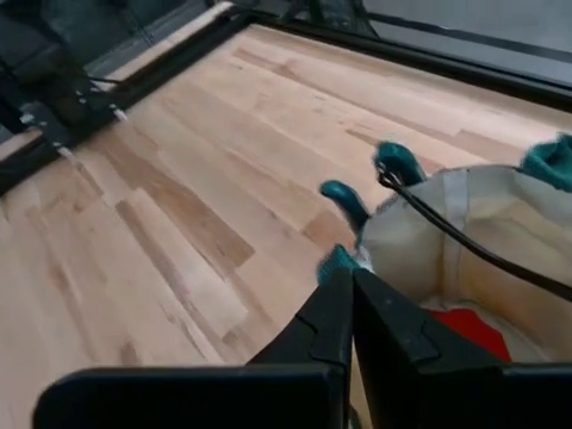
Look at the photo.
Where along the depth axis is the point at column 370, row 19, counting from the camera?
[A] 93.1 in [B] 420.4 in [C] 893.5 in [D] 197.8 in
A
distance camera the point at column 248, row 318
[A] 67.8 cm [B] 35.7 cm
B
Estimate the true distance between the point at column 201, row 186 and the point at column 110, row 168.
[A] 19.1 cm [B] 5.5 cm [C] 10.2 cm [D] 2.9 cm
A
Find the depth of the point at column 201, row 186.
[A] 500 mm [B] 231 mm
A
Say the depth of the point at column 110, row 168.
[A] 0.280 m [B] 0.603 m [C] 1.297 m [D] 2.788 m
B
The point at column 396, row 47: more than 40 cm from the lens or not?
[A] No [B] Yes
B
